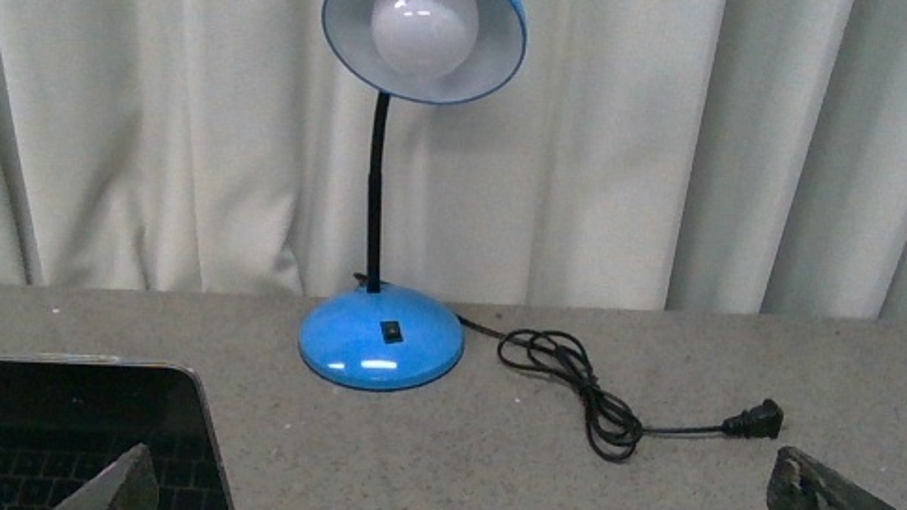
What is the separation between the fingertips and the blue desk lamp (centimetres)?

34.3 cm.

